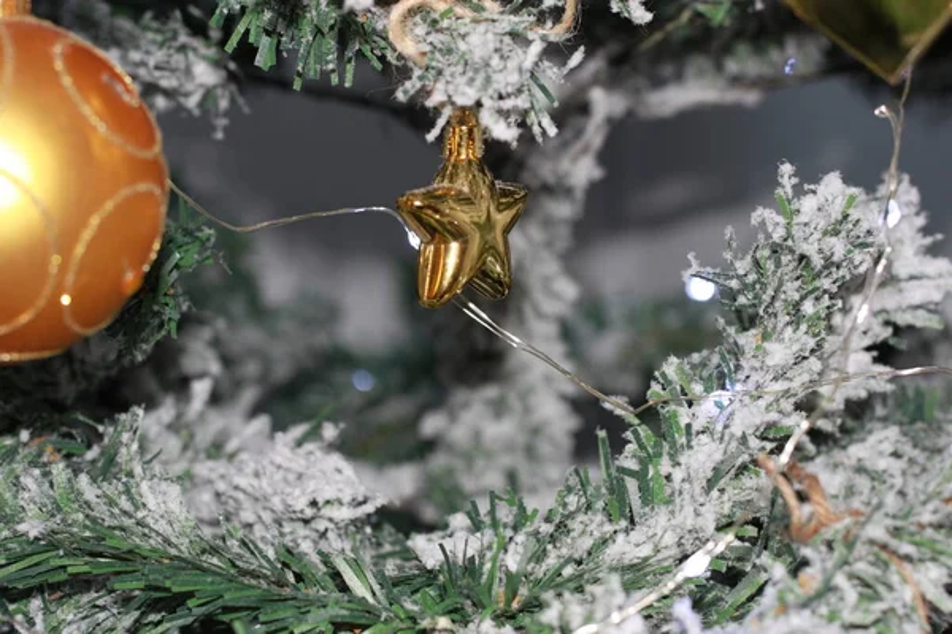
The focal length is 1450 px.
the gold star ornament near x=464, y=221_width:
0.03 m
the gold star ornament near x=464, y=221 camera distance:
0.39 m
the gold star ornament near x=464, y=221 actual length:
0.05 m
